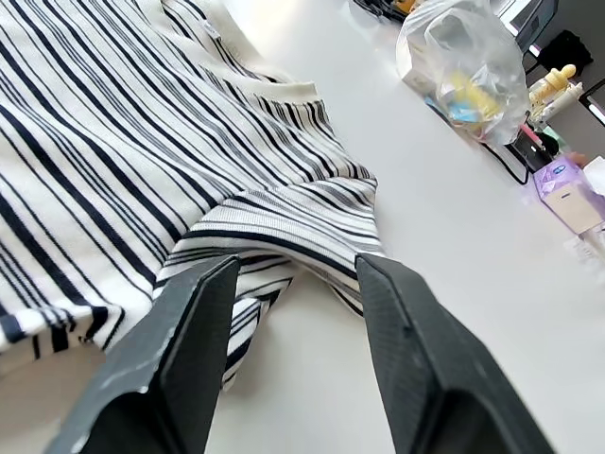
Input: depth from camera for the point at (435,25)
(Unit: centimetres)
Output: 42.6 centimetres
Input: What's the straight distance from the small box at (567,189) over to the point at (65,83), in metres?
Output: 0.680 metres
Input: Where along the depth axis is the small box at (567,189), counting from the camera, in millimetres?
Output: 495 millimetres
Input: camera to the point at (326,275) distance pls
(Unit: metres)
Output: 0.150 metres
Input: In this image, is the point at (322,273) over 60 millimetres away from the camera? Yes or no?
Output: yes
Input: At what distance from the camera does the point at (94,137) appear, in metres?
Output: 0.131 metres
